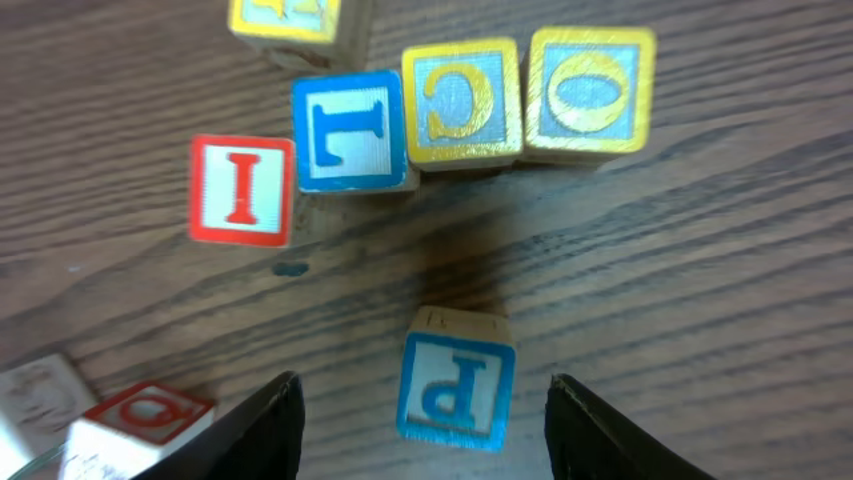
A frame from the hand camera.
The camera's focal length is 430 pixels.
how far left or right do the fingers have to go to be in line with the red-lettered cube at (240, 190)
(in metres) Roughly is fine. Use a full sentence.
With respect to the gripper tips, the lateral displacement of the red-lettered cube at (240, 190) is 0.05 metres left.
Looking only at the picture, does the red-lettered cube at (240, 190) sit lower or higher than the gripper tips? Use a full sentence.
In the picture, the red-lettered cube at (240, 190) appears higher than the gripper tips.
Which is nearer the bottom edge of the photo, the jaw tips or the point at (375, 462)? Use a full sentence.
The point at (375, 462) is nearer the bottom of the photo than the jaw tips.
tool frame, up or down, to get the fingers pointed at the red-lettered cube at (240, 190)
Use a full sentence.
In the gripper's frame, pointing straight at the red-lettered cube at (240, 190) requires the gripper to move up.
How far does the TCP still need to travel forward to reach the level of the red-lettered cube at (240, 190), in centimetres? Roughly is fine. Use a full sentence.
Projected onto the approach axis, the distance from the fingertips to the red-lettered cube at (240, 190) comes to 4 centimetres.
